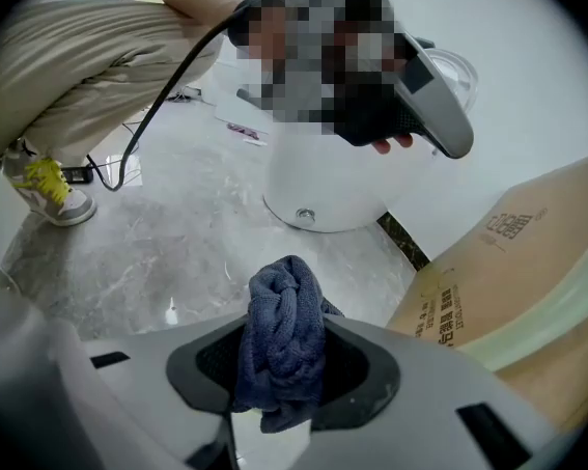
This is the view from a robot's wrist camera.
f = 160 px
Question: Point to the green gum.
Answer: I'd need a view that shows the green gum, and this one doesn't.

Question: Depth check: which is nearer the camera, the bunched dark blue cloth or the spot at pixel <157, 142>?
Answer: The bunched dark blue cloth

